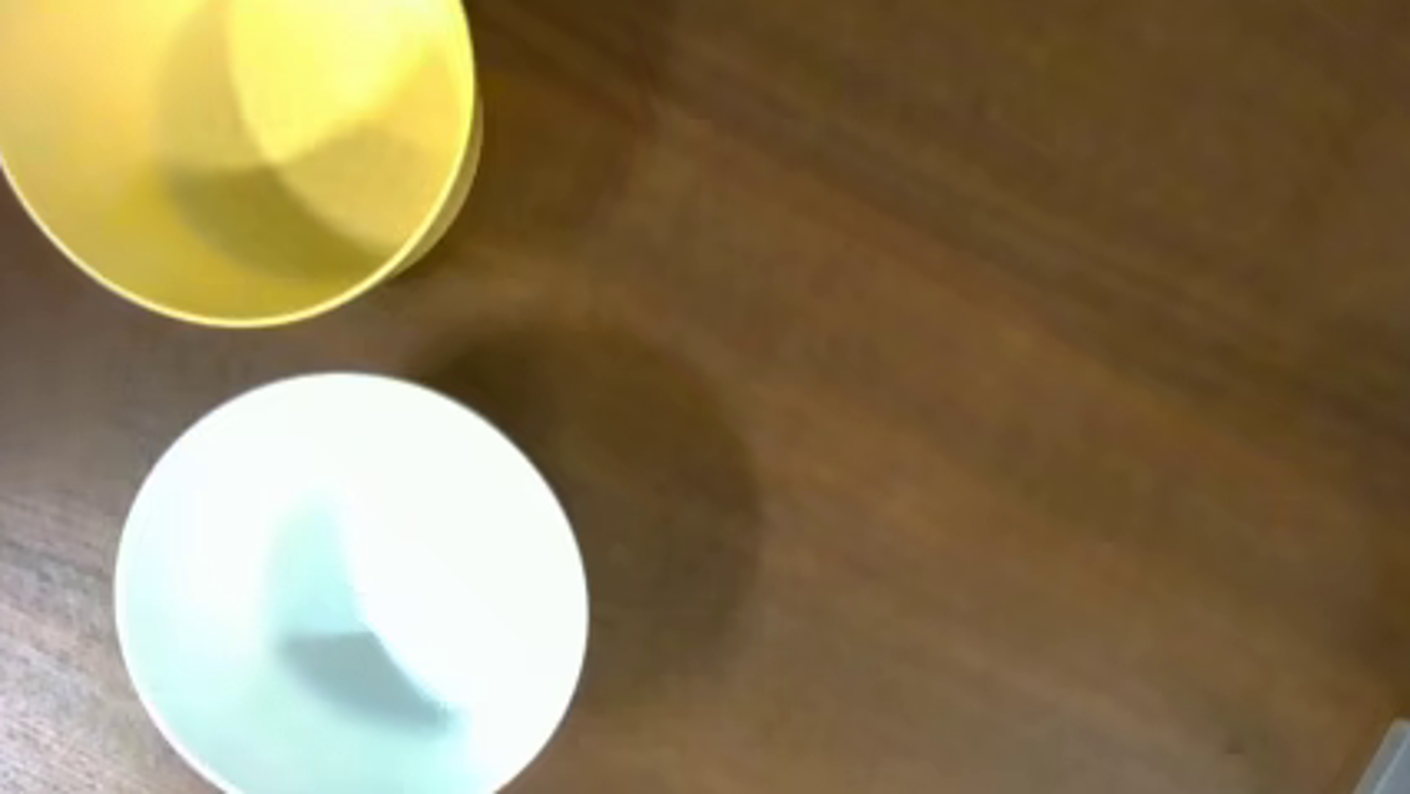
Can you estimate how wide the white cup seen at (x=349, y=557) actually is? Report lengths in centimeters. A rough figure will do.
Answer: Approximately 12 centimeters.
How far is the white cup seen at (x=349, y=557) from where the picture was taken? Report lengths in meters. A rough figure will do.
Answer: Approximately 0.32 meters.
